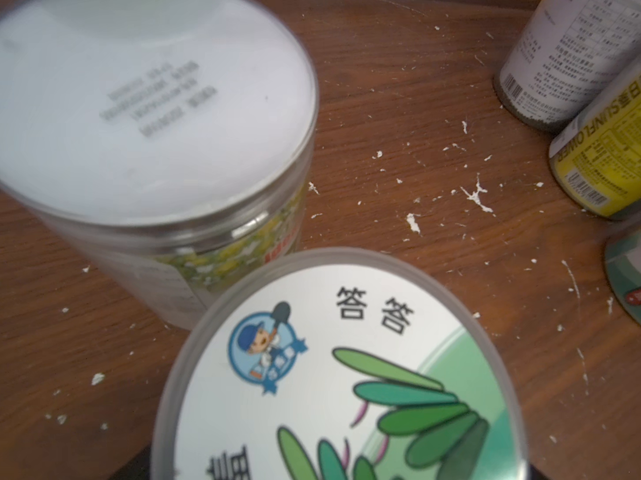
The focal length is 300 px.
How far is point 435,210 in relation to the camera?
7.98 inches

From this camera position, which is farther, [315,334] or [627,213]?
[627,213]

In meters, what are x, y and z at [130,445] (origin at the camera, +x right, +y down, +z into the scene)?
(-0.077, 0.079, 0.116)

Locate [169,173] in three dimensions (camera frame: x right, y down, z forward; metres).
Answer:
(-0.032, -0.013, 0.064)

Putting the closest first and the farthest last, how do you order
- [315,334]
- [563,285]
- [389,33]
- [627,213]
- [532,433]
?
[315,334]
[532,433]
[563,285]
[627,213]
[389,33]

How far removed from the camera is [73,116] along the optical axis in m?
0.066

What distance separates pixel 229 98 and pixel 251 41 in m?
0.021

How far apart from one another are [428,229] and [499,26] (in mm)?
267

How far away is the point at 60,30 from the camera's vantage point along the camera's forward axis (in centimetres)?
7.5

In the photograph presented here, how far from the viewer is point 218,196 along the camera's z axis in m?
0.065

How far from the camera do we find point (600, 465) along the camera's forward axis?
145 mm

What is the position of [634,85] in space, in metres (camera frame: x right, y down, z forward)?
(0.190, -0.087, 0.186)

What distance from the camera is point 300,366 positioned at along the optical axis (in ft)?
0.201

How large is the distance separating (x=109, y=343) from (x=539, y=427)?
0.715 feet

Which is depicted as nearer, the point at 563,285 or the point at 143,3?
the point at 143,3

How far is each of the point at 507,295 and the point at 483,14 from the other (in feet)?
0.976

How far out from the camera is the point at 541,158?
24.5 centimetres

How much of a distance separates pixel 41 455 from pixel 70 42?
0.137 metres

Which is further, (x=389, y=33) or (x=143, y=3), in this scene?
(x=389, y=33)

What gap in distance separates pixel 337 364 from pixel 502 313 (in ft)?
0.514

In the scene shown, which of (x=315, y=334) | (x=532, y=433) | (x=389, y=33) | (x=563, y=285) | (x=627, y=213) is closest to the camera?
(x=315, y=334)

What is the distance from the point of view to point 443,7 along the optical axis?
12.75 inches

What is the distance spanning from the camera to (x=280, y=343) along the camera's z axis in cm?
6.4
